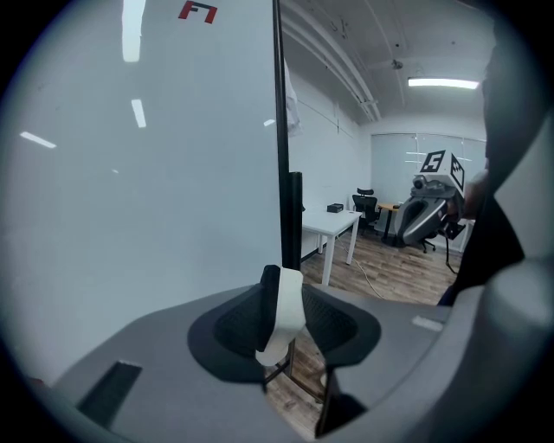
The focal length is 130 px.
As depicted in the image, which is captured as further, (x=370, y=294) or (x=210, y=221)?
(x=370, y=294)

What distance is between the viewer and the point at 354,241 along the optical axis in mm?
1643

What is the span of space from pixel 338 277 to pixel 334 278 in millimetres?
63

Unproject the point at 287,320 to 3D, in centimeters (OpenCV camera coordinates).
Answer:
(0.8, 8.4, 9.5)

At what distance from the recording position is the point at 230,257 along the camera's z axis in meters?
0.156

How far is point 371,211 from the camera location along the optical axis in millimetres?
2436

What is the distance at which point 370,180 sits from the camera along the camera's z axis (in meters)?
2.784

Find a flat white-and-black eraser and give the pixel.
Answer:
(284, 312)

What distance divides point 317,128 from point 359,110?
87.91 inches

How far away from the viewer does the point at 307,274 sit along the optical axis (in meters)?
1.602

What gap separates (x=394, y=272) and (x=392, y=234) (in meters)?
1.471

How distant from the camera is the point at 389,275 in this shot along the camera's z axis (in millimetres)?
1392

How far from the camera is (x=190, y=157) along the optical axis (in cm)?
10.5

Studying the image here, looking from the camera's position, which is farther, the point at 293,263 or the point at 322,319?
the point at 293,263

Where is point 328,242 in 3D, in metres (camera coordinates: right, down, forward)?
(0.429, 0.189, 1.079)

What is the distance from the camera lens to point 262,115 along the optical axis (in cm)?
14.4

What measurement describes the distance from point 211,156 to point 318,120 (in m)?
2.064

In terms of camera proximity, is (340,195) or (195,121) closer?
(195,121)
